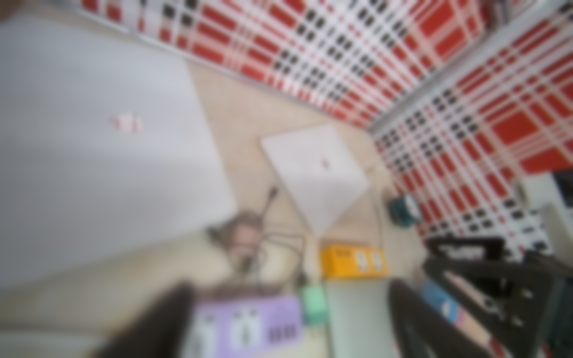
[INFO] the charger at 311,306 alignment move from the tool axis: 1.2 inches to the right; 7.6 inches down
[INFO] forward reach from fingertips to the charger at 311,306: 4.4 inches
